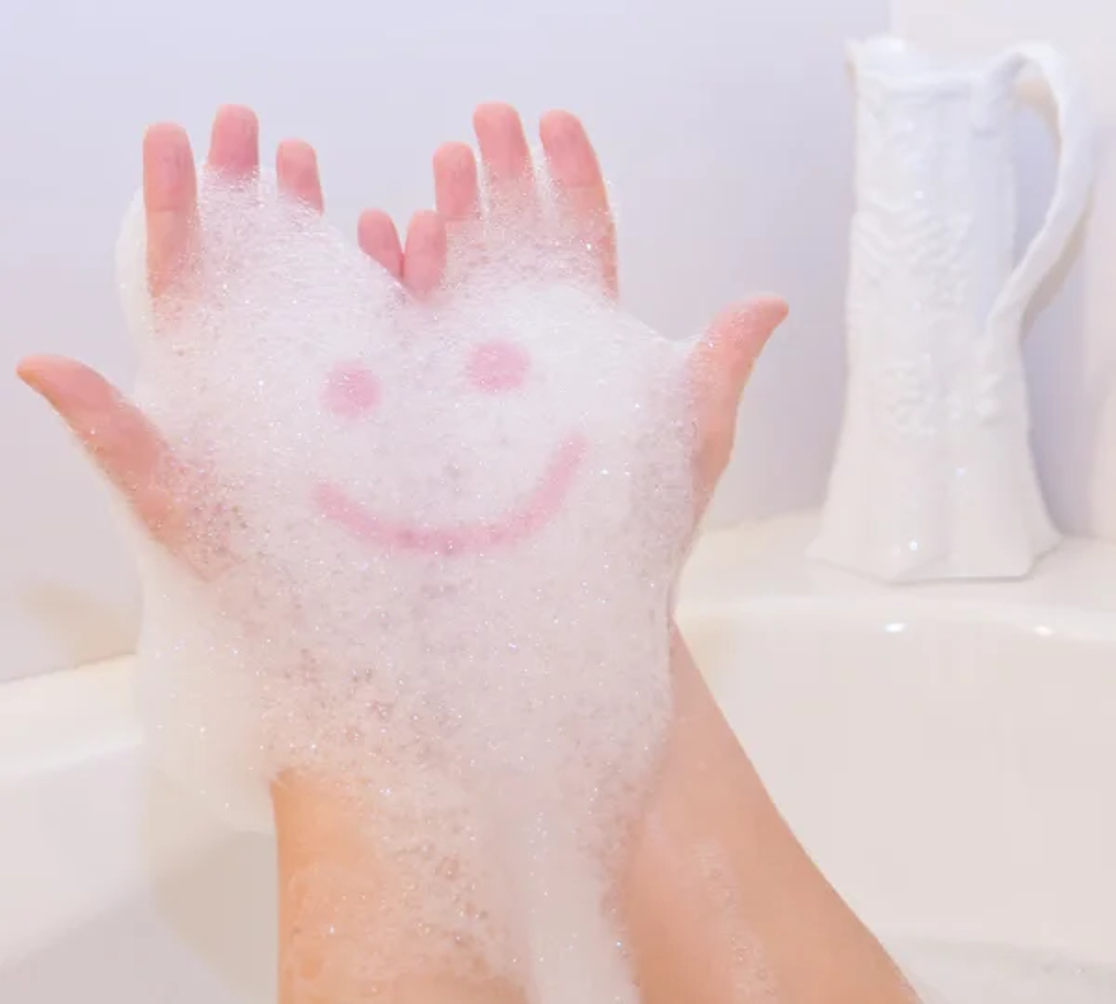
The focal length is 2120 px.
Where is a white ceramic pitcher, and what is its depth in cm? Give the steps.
Location: (945, 320)
Endpoints: (927, 577), (960, 67)
Size in pixels = √((960 − 927)² + (577 − 67)²) = 511 px
Actual size ≈ 25.2 cm
Distance from the camera = focal length × actual size / size in pixels = 2120 × 25.2 / 511 = 104.5 cm
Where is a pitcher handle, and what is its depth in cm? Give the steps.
Location: (1066, 183)
Endpoints: (1018, 331), (1062, 56)
Size in pixels = √((1062 − 1018)² + (331 − 56)²) = 278 px
Actual size ≈ 13.1 cm
Distance from the camera = focal length × actual size / size in pixels = 2120 × 13.1 / 278 = 99.9 cm
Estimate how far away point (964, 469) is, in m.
1.046
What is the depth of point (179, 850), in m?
0.910
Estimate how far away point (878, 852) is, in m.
1.036
